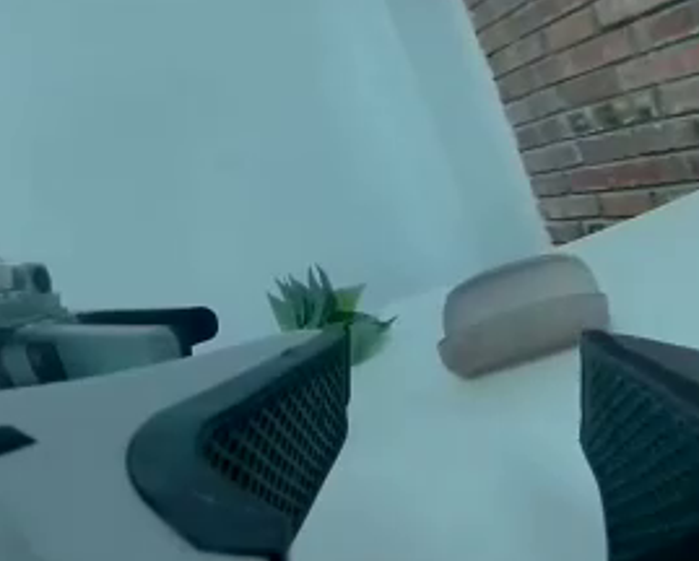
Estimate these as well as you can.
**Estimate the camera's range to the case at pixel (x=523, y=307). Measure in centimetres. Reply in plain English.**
The depth is 33.0 centimetres.

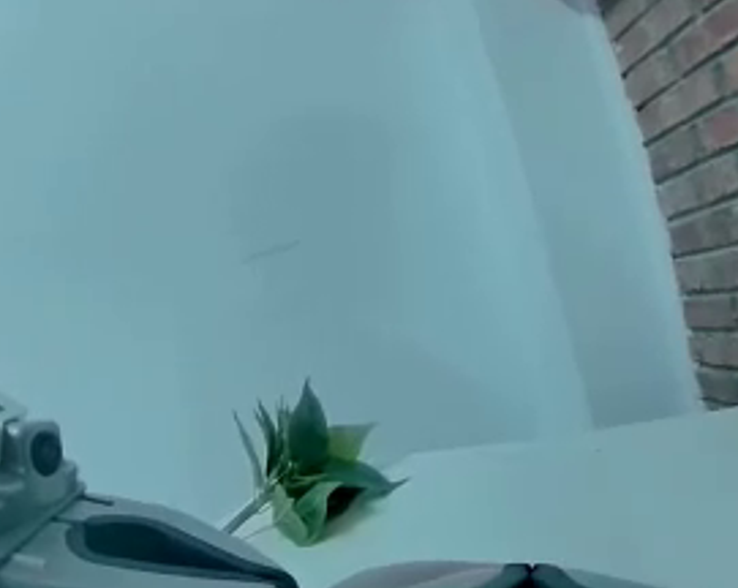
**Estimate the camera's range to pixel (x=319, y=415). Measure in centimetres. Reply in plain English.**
The depth is 41.2 centimetres.

